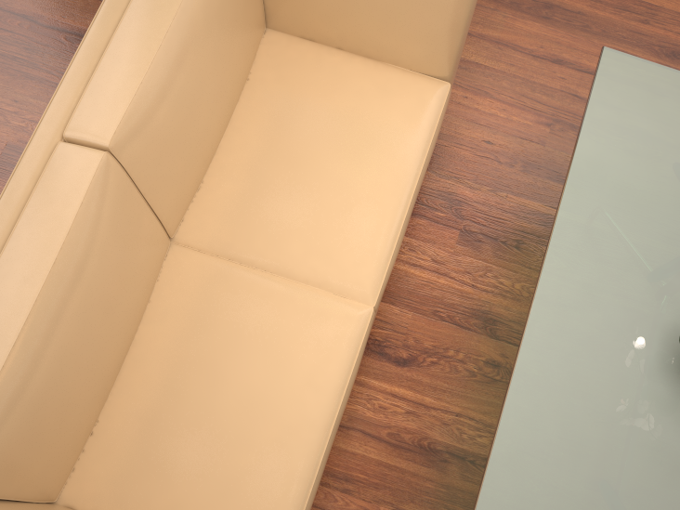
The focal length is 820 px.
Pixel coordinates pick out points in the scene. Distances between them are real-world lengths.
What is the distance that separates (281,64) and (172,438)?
1.15 m

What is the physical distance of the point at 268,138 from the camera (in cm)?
241

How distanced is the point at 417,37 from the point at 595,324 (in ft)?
3.20

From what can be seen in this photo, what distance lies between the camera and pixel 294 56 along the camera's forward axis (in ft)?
8.33

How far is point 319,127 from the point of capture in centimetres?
242

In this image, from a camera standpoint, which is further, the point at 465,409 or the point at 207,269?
the point at 465,409

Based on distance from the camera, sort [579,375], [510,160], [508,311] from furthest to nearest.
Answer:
[510,160]
[508,311]
[579,375]

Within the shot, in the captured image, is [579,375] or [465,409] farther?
[465,409]

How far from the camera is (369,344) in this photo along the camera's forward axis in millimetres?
2608

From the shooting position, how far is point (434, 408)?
253cm

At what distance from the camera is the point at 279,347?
2156 millimetres

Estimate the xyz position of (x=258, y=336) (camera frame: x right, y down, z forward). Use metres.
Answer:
(-0.21, 0.22, 2.17)

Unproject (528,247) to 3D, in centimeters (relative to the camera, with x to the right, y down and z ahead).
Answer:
(64, -3, 276)

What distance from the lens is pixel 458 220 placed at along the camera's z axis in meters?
2.79

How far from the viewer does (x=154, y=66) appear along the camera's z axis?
200cm

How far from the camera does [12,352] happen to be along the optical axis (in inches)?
67.3

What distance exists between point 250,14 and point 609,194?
3.67ft

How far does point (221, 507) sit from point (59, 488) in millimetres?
396

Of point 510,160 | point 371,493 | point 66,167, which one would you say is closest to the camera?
point 66,167

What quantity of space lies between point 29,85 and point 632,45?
216cm

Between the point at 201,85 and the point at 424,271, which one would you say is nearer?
the point at 201,85

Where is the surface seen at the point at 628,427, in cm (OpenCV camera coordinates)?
(71, 42, 196)

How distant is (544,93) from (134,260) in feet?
5.50
